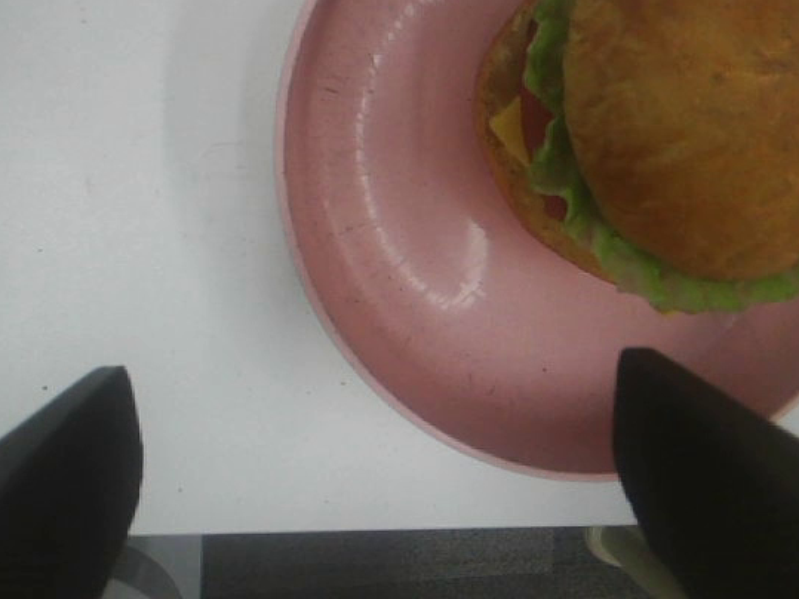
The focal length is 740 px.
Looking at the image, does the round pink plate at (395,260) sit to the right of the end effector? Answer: yes
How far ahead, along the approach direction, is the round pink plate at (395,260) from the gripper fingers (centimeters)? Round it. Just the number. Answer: 13
